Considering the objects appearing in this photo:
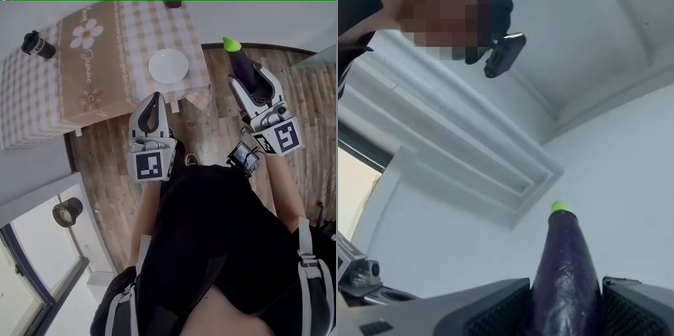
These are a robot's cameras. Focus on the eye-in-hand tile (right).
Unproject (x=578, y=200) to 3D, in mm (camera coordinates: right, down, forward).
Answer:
(447, 199, 973)

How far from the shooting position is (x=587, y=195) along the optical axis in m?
0.928

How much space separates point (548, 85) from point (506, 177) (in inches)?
52.17

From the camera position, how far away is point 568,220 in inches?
5.02

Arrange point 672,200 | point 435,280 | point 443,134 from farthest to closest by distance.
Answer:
point 443,134 > point 435,280 > point 672,200

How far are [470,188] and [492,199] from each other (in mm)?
212

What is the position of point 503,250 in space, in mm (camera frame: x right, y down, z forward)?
(-48, 678, 1331)

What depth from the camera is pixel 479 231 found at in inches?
51.62

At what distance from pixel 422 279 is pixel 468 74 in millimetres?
1824

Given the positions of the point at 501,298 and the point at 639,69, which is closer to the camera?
the point at 501,298

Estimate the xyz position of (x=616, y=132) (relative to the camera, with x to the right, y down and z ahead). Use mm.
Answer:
(748, -282, 1012)

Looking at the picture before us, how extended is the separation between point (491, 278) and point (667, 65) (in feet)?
8.335

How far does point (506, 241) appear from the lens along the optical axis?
138.0 cm

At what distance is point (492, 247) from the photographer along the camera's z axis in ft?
4.281

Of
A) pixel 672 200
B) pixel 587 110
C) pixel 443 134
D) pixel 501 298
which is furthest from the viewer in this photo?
pixel 587 110

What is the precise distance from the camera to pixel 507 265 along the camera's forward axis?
1.242 meters

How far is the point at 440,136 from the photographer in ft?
4.518

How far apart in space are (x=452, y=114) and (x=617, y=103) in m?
1.465

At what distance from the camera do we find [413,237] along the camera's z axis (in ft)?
3.508

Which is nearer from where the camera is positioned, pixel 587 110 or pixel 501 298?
pixel 501 298

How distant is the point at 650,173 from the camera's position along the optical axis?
2.123ft

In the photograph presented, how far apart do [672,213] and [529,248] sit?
94.0cm
